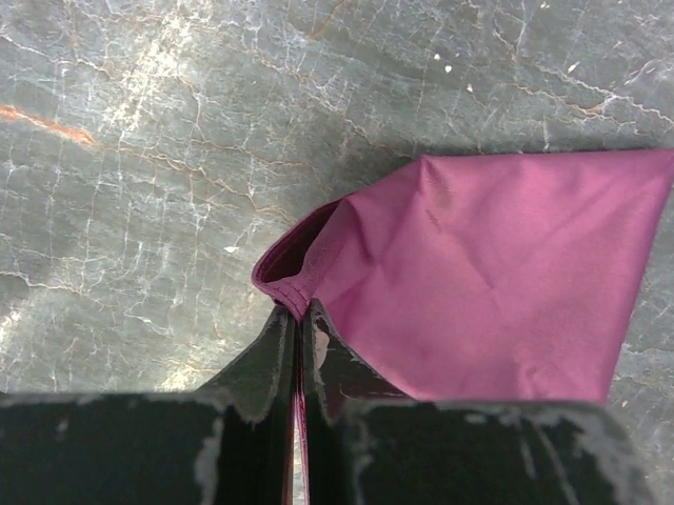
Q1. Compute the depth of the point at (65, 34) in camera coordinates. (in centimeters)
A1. 17.9 cm.

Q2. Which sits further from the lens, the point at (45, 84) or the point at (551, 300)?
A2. The point at (551, 300).

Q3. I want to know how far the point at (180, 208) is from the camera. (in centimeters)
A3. 21.7 cm.

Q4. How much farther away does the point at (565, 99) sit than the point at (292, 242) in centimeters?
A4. 4.3 cm.

